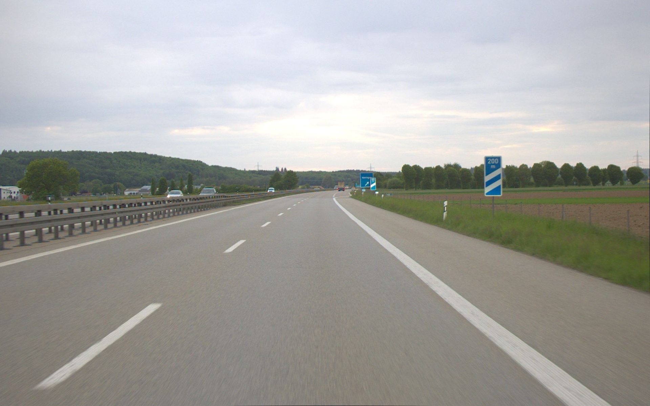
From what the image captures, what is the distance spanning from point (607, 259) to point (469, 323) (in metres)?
8.88

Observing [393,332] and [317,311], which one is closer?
[393,332]

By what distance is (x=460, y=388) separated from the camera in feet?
29.5

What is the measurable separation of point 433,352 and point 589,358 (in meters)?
1.43

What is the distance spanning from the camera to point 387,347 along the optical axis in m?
11.2

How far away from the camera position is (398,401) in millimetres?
8370

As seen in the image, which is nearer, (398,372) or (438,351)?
(398,372)

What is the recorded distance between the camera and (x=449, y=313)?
14186mm

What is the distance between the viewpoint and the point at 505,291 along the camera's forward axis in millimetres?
17289

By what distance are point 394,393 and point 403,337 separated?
331 cm

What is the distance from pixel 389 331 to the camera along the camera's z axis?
41.2 feet

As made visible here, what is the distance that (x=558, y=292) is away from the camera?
678 inches

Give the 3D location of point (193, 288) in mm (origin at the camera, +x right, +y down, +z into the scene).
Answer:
(-1948, 1334, 17473)

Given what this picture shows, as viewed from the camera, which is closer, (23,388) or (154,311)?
(23,388)

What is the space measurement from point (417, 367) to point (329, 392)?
1.42 metres

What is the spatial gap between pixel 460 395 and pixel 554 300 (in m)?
7.58

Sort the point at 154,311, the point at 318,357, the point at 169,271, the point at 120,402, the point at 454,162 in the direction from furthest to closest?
the point at 454,162 → the point at 169,271 → the point at 154,311 → the point at 318,357 → the point at 120,402

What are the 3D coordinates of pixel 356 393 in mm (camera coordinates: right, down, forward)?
(254, 1441, 8640)

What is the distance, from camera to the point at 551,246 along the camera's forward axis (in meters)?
25.8

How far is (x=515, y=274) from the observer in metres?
20.6

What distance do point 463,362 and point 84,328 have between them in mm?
4493

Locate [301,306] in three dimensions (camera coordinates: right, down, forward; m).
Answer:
(-0.28, 1.38, 14.93)

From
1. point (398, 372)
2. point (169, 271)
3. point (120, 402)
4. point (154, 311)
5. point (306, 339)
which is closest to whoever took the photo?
point (120, 402)
